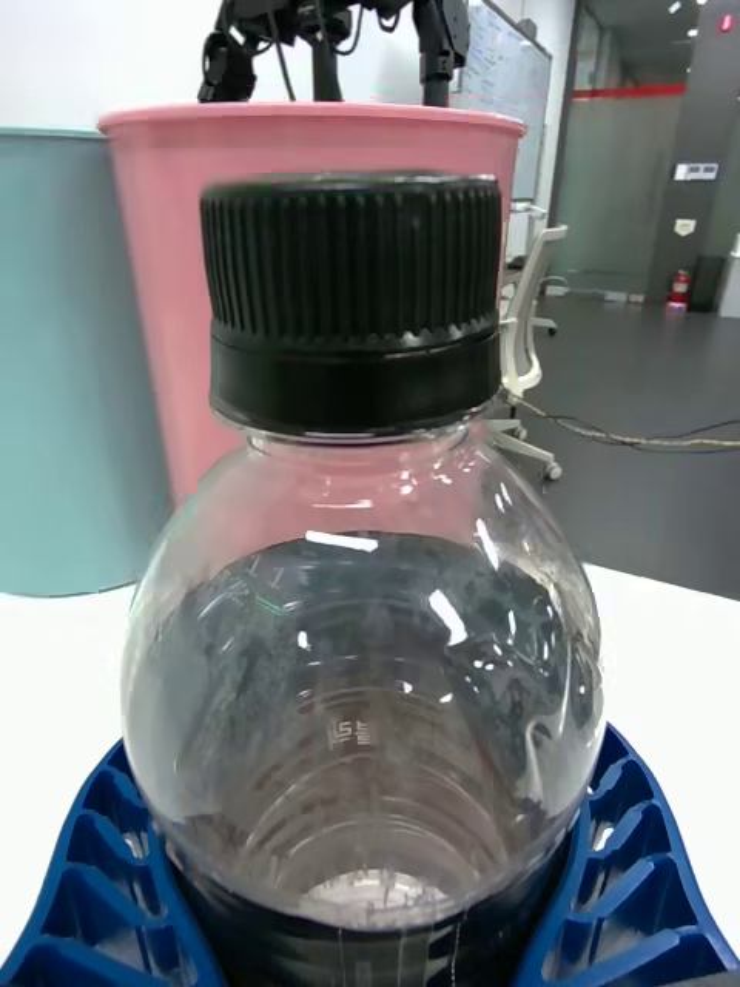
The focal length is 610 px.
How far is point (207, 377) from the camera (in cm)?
21.7
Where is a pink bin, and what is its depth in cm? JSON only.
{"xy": [161, 170], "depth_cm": 18.9}
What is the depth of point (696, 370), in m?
3.80
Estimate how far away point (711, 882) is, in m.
0.19
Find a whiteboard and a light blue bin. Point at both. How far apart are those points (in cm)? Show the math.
Whiteboard: pixel (500, 67), depth: about 322.2 cm
Light blue bin: pixel (84, 478), depth: about 30.2 cm
Difference across the image: about 247.6 cm
Depth difference = 322.2 - 30.2 = 292.0 cm
Total distance = sqrt(difference across the image^2 + depth difference^2) = sqrt(247.6^2 + 292.0^2) = 382.8 cm
